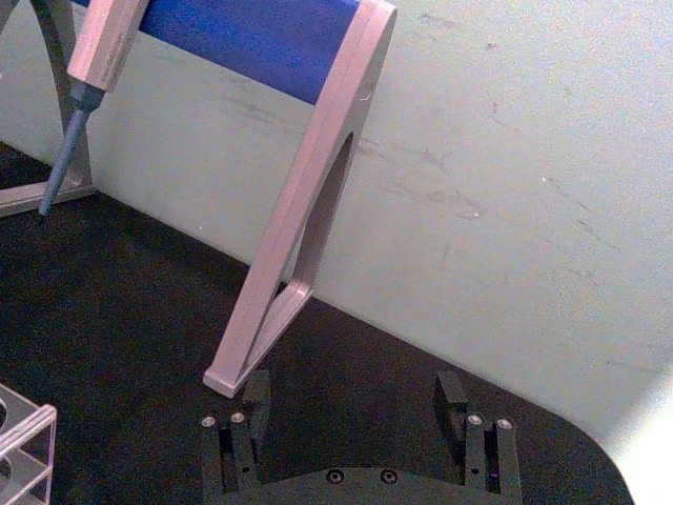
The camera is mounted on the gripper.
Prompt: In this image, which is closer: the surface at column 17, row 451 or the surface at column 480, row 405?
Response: The surface at column 17, row 451, I think.

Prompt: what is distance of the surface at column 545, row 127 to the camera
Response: Close to 34.4 cm.

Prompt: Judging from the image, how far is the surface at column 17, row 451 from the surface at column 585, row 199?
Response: ~41.8 cm

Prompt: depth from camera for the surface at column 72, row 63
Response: The camera is 25.9 cm from the surface at column 72, row 63.

